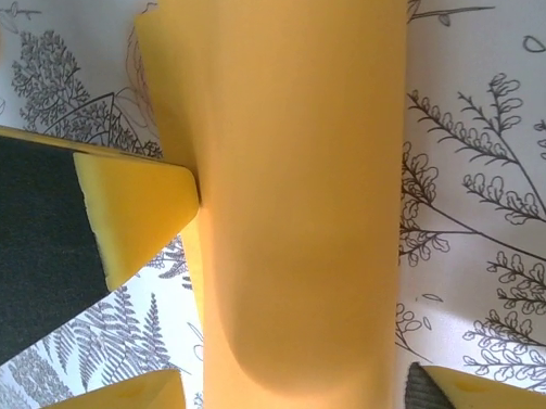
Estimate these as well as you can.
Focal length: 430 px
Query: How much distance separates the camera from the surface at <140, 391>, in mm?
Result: About 78 millimetres from the camera.
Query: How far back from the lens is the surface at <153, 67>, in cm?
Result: The surface at <153, 67> sits about 13.2 centimetres away.
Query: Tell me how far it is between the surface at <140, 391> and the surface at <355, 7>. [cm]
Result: Approximately 8.3 centimetres.
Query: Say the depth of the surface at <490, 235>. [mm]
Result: The depth is 93 millimetres.
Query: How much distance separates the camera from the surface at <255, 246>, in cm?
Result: 10.3 centimetres or so.
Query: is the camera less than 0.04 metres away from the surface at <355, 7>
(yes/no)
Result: No
